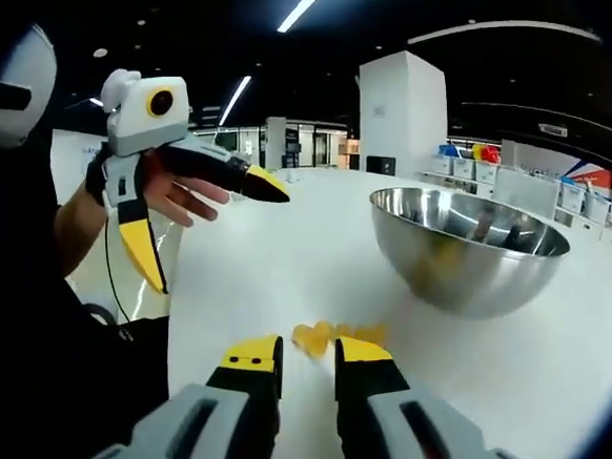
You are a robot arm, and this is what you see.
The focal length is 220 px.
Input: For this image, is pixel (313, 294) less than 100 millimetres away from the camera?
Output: No.
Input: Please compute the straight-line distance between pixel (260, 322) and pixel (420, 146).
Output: 3010 millimetres.
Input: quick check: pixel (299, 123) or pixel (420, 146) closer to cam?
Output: Pixel (420, 146).
